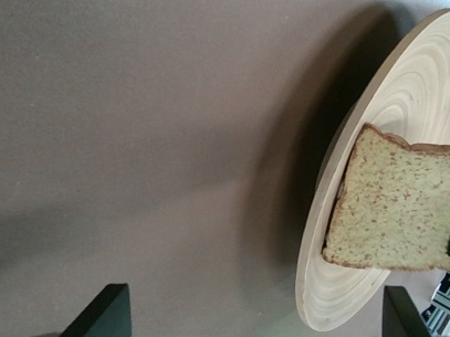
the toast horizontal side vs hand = right
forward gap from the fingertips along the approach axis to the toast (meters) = 0.163
